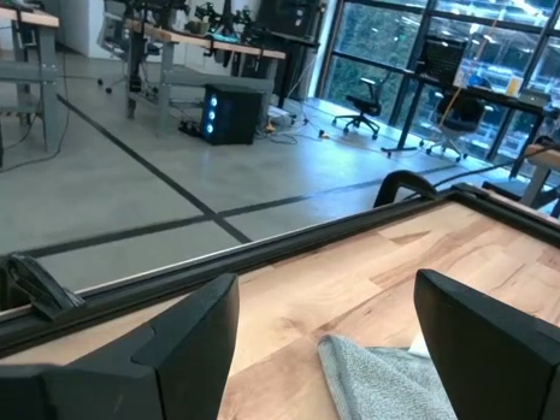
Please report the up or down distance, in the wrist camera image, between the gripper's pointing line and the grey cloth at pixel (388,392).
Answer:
14.9 centimeters down.
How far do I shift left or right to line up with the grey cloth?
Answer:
5.8 centimeters right.
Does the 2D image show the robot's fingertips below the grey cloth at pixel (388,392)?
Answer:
No.
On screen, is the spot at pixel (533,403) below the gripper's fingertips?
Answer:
Yes.
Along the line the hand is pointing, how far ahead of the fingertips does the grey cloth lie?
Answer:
Roughly 11.6 centimeters.
